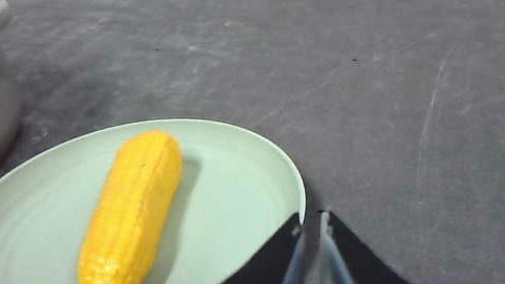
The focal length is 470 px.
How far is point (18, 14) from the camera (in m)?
0.648
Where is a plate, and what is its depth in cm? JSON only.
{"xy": [240, 189], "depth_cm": 32.6}
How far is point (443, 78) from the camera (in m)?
0.476
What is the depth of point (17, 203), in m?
0.306
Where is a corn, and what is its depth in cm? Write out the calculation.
Position in the image: (119, 246)
Edge pixels: (96, 207), (160, 230)
Apparent size = √((160 - 96)² + (230 - 207)²) = 68 px
Real size ≈ 3.7 cm
Depth = focal length × real size / apparent size = 470 × 3.7 / 68 = 25.6 cm
